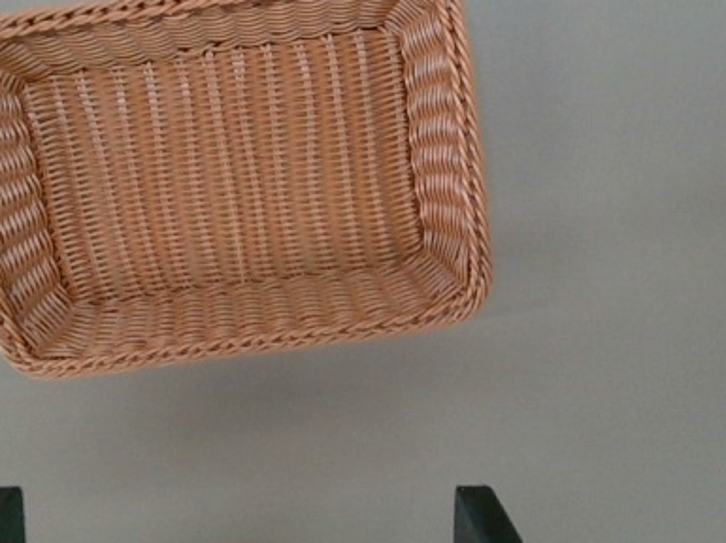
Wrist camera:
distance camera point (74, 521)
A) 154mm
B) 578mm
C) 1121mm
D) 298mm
B
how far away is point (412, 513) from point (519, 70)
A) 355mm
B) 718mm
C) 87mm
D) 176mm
A
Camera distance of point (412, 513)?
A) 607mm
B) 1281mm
A
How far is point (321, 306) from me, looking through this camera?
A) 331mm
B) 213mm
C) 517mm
C
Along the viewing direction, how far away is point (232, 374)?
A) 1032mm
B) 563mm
B
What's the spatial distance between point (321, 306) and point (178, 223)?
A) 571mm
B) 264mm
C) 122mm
C
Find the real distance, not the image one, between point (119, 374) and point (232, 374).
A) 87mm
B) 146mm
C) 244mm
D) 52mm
A
